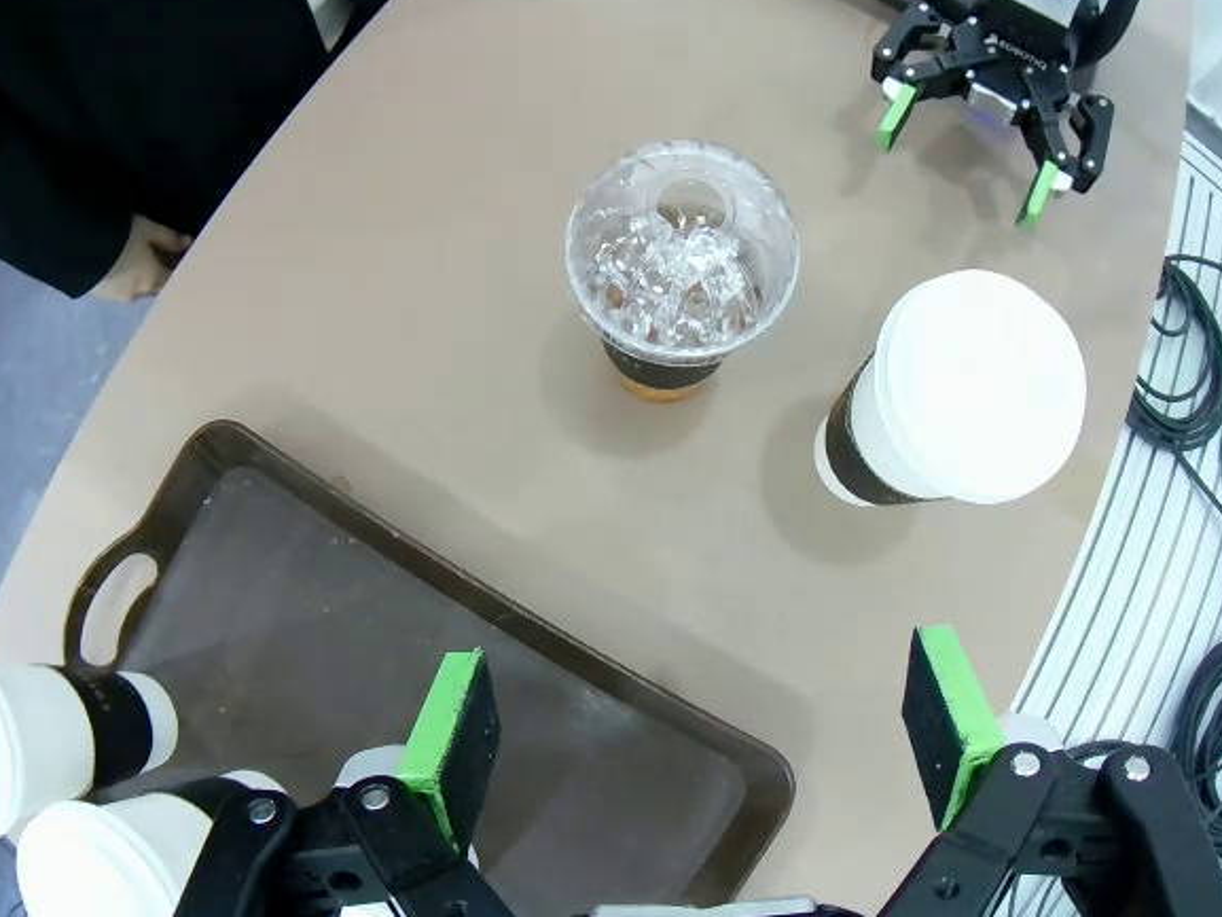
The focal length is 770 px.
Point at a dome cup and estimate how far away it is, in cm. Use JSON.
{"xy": [683, 272], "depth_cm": 26.7}
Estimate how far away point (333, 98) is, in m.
0.482
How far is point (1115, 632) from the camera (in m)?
0.524
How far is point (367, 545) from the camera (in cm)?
41.7
